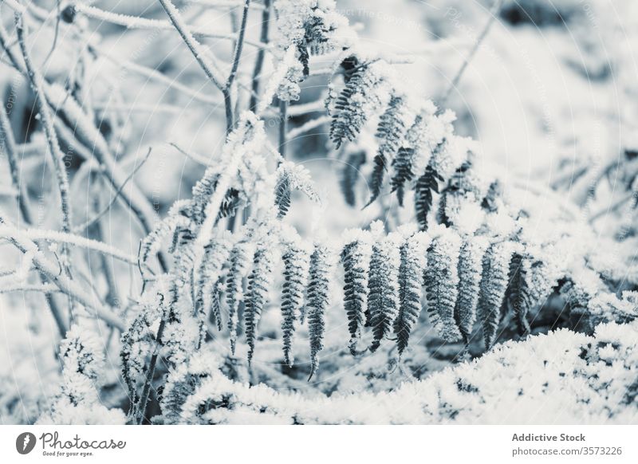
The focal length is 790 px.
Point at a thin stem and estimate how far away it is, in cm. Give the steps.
Pixel: (47, 123)
Edge pixels: (17, 13), (69, 230)
Size in the image = sqrt((69 - 17)^2 + (230 - 13)^2) = 223 px
Real size: about 14.5 cm
Distance from the camera = focal length * real size / size in the image = 790 * 14.5 / 223 = 51.4 cm
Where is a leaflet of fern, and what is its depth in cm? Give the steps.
Pixel: (318, 302)
Edge pixels: (309, 379), (320, 245)
Size in the image = sqrt((320 - 309)^2 + (379 - 245)^2) = 134 px
Real size: about 7.2 cm
Distance from the camera = focal length * real size / size in the image = 790 * 7.2 / 134 = 42.4 cm
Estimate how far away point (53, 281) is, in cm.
47.4
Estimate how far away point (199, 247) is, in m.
0.41
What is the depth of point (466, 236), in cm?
45.1
